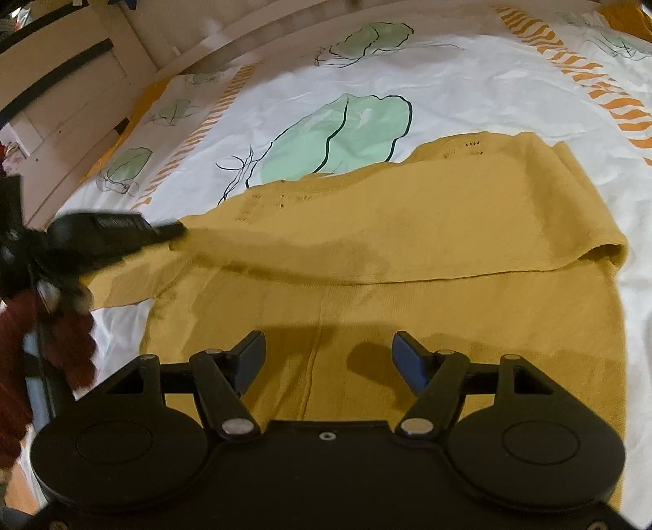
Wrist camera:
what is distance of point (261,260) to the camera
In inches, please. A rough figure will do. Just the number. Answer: 10
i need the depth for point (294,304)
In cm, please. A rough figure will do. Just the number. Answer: 22
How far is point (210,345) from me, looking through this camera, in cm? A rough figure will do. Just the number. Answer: 22
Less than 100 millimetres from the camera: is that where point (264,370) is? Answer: no
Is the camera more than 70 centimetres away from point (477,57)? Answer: no
